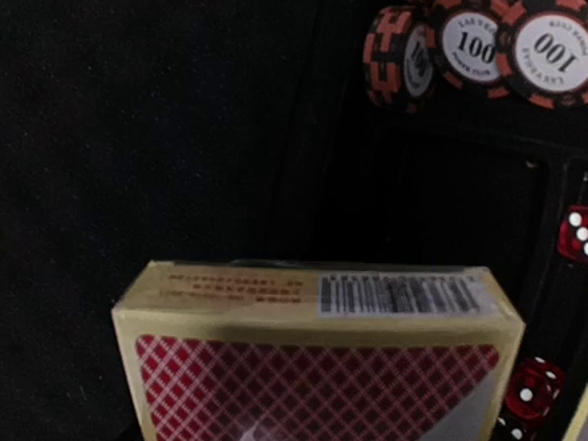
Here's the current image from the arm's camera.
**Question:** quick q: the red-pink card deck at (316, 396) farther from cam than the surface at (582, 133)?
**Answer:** nope

